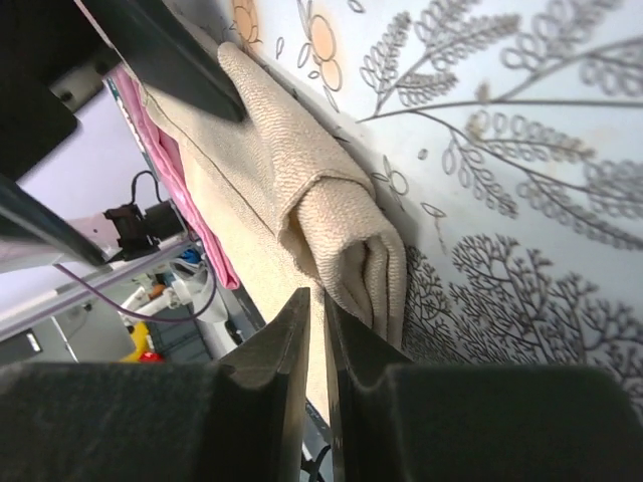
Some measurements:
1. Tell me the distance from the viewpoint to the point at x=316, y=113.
106 mm
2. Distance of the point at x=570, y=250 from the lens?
57 mm
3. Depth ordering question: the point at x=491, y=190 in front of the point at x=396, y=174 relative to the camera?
yes
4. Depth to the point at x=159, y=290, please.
1693 mm
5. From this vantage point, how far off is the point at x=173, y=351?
2815 mm
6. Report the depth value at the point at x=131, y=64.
161 mm
